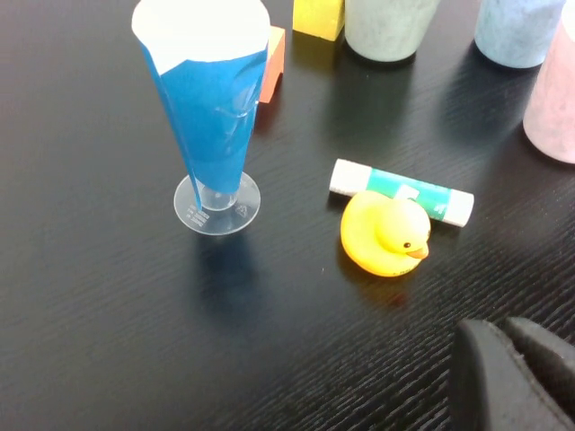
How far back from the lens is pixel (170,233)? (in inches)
13 in
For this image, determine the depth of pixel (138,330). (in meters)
0.28 m
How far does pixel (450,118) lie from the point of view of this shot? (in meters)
0.40 m
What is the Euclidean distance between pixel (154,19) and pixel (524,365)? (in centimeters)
20 cm
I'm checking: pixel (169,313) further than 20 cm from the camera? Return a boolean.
True
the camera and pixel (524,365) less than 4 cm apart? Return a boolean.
False
